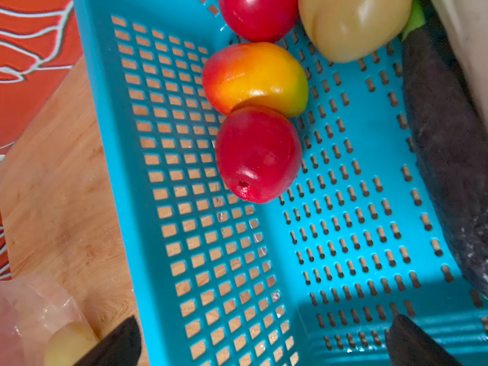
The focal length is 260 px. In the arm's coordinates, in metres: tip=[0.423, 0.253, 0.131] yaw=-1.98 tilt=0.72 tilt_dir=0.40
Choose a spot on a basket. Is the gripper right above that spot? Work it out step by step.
Basket: at (273, 288)
Going straight down, the gripper lands at: (343, 255)
Gap right in the image ≈ -0.048 m
Gap up in the image ≈ -0.025 m
Image right, in the arm's axes = (cos(yaw), sin(yaw)) = (cos(-1.98), sin(-1.98)) = (-0.398, -0.917)
Image up, in the arm's axes = (-sin(yaw), cos(yaw)) = (0.917, -0.398)
Move = gap right × image right + gap up × image up = -0.048 × (-0.398, -0.917) + (-0.025) × (0.917, -0.398) = (-0.004, 0.054) m
Target = tip + move = (0.423, 0.253) + (-0.004, 0.054) = (0.419, 0.307) m
Distance to move = √((-0.004)² + 0.054²) = 0.054 m
Lined up (within 0.02 m)? 0.054 ≥ 0.02, so no
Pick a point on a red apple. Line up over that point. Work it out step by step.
Red apple: at (258, 146)
Going straight down, the gripper lands at: (343, 255)
Gap right in the image ≈ -0.036 m
Gap up in the image ≈ 0.071 m
Image right, in the arm's axes = (cos(yaw), sin(yaw)) = (cos(-1.98), sin(-1.98)) = (-0.398, -0.917)
Image up, in the arm's axes = (-sin(yaw), cos(yaw)) = (0.917, -0.398)
Move = gap right × image right + gap up × image up = -0.036 × (-0.398, -0.917) + 0.071 × (0.917, -0.398) = (0.079, 0.005) m
Target = tip + move = (0.423, 0.253) + (0.079, 0.005) = (0.502, 0.258) m
Distance to move = √(0.079² + 0.005²) = 0.079 m
Lined up before moving (within 0.02 m)? 0.079 ≥ 0.02, so no
